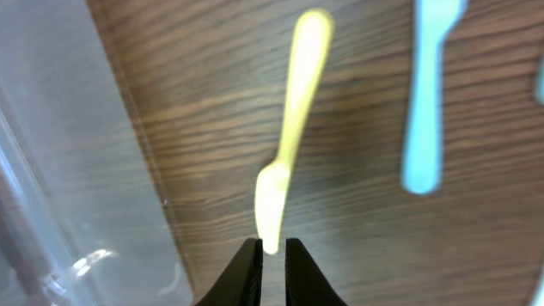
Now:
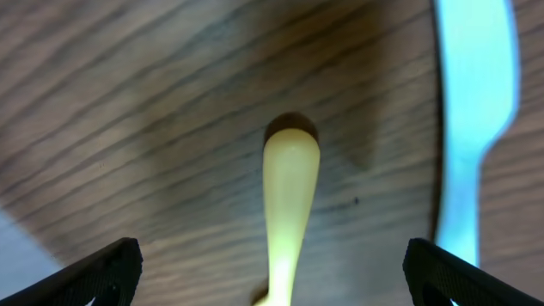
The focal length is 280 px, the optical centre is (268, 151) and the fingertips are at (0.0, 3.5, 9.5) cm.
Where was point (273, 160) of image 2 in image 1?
[301, 28]
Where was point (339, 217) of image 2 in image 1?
[339, 94]
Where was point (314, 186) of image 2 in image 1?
[326, 57]
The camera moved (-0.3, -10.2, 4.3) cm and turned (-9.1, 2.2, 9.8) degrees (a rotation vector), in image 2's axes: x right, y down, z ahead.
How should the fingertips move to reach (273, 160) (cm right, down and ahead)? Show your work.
Same point in image 1: (301, 28)
Lens distortion: small
With the camera's turn undone = (301, 28) rotated by (9.1, -2.2, -9.8) degrees = (265, -32)
Disparity in y = -32 - 160 = -192 px
Pixels from centre = -32 - 151 = -183 px
Depth = (focal length * move down - pixels from centre * move ahead) / disparity = (280 * (-10.2) - (-183) * 4.3) / (-192) = (-2856 - (-786.9)) / (-192) = -2069.1 / (-192) = 10.8 cm
Right of the camera = (x - centre x) * depth / focal length = (273 - 268) * 10.8 / 280 = 0.2 cm
Down from the camera = (y - centre y) * depth / focal length = (160 - 151) * 10.8 / 280 = 0.3 cm
From the fingertips = (right, down, depth) - fingertips = (0.2, 0.3, 10.8) - (0.0, 3.5, 9.5) = (0.2, -3.2, 1.3) cm
Between the fingers? no
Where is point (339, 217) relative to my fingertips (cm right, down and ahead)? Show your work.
Same point in image 1: (339, 94)
Lens distortion: small
With the camera's turn undone = (339, 94) rotated by (9.1, -2.2, -9.8) degrees = (316, 36)
Disparity in y = 36 - 217 = -181 px
Pixels from centre = 36 - 151 = -115 px
Depth = (focal length * move down - pixels from centre * move ahead) / disparity = (280 * (-10.2) - (-115) * 4.3) / (-181) = (-2856 - (-494.5)) / (-181) = -2361.5 / (-181) = 13.0 cm
Right of the camera = (x - centre x) * depth / focal length = (339 - 268) * 13.0 / 280 = 3.3 cm
Down from the camera = (y - centre y) * depth / focal length = (217 - 151) * 13.0 / 280 = 3.1 cm
From the fingertips = (right, down, depth) - fingertips = (3.3, 3.1, 13.0) - (0.0, 3.5, 9.5) = (3.3, -0.4, 3.5) cm
Between the fingers? no
